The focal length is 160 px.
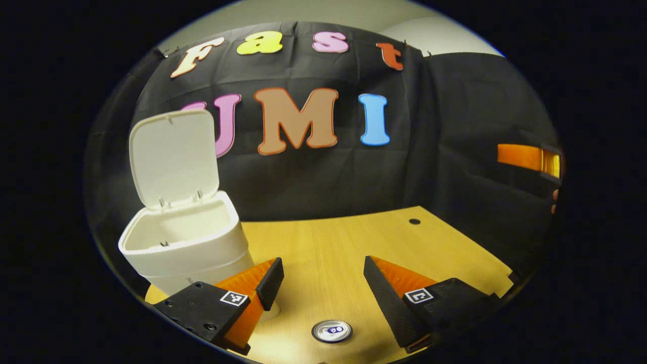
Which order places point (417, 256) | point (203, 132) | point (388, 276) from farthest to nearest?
point (417, 256) > point (203, 132) > point (388, 276)

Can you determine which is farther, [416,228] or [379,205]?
[379,205]

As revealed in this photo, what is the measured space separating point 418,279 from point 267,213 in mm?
684

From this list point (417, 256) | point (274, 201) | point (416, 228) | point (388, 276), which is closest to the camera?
point (388, 276)

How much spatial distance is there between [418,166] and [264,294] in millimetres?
784

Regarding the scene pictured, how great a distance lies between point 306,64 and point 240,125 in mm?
415

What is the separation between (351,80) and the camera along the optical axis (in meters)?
0.556

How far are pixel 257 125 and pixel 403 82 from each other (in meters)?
0.678

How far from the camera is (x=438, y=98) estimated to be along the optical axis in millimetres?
482

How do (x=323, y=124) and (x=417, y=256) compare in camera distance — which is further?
(x=323, y=124)

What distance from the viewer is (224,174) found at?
58.6 centimetres

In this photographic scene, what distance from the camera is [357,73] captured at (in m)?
0.541

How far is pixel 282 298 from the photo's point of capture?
260 millimetres

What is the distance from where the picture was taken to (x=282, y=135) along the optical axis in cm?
58.9

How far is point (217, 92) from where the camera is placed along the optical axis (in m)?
0.466

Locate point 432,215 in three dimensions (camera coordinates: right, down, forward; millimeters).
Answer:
(486, 163, 577)

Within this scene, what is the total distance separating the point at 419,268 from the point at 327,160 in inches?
21.60

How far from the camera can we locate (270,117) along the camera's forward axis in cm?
55.4

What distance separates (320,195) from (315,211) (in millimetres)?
90

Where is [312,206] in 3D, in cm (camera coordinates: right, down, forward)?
(-4.7, 11.5, 70.4)

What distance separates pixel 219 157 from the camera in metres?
0.562

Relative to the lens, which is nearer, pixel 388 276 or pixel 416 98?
pixel 388 276

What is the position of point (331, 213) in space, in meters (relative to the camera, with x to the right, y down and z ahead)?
(0.040, 0.160, 0.731)
